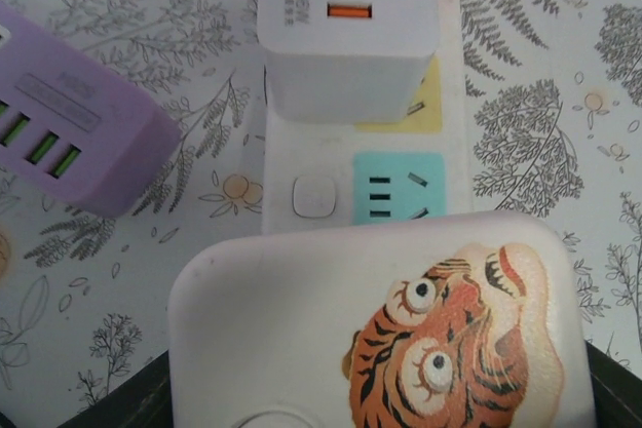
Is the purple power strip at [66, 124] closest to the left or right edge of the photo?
Left.
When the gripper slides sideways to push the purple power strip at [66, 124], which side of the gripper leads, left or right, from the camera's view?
Left.
